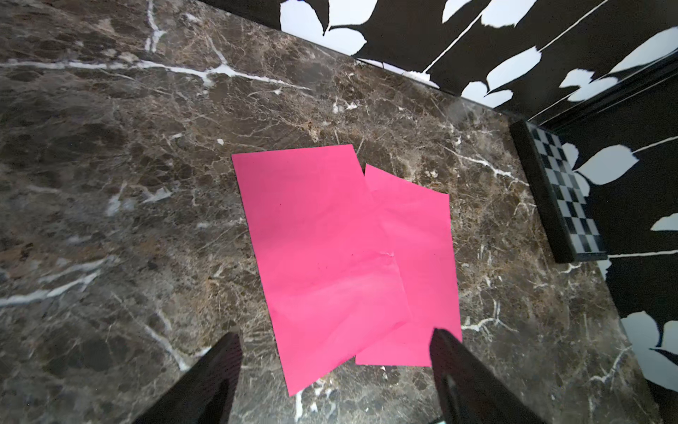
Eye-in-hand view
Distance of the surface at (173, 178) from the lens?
20.9 centimeters, roughly.
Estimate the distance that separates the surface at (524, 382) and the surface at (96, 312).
The distance is about 47.0 centimeters.
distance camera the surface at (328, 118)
Approximately 30.9 centimeters.
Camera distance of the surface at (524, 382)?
It's roughly 31.6 centimeters from the lens.
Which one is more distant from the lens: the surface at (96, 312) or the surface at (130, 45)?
The farther one is the surface at (130, 45).
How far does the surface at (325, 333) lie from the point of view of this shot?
22.4 centimeters.
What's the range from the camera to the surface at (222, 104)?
25.1 centimeters.
